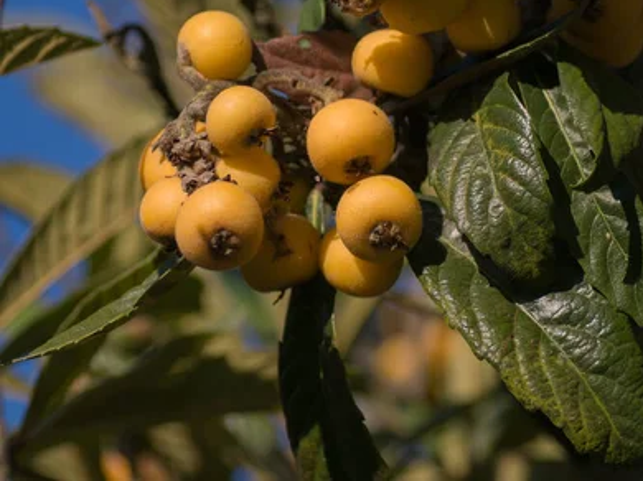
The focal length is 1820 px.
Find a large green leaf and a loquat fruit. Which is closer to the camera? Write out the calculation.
Large green leaf: pixel (168, 391), depth ≈ 86.7 cm
Loquat fruit: pixel (220, 226), depth ≈ 63.9 cm
Depths: 63.9 < 86.7
Closer to the camera: loquat fruit
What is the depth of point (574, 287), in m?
0.672
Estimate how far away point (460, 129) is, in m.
0.677
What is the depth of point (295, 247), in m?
0.684
